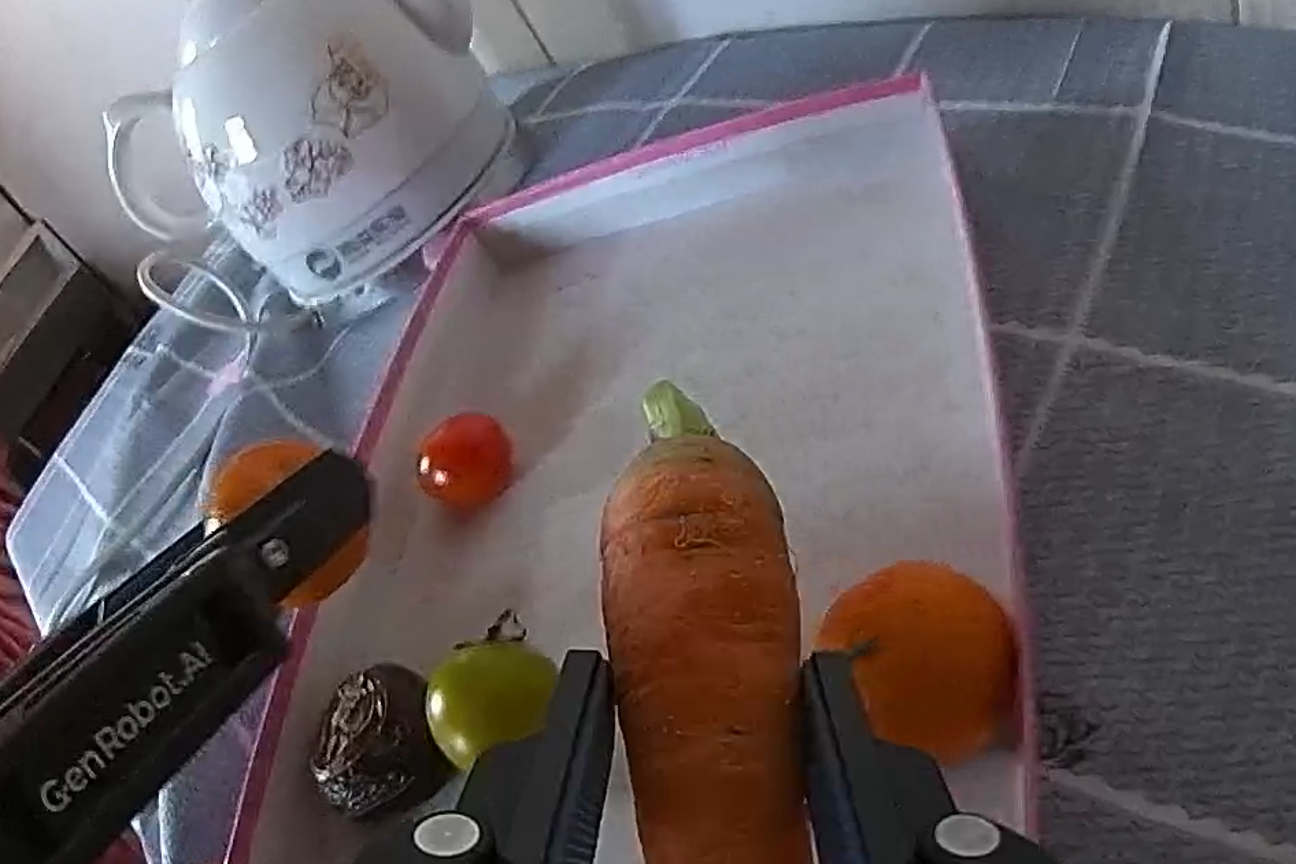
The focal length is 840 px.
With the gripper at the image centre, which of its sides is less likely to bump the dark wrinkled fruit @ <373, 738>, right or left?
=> Right
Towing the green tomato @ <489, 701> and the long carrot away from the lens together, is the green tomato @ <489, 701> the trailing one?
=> No
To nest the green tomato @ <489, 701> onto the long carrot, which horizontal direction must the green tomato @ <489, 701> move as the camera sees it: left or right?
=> Right
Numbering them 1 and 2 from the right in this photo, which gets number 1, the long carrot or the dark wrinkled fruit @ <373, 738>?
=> The long carrot
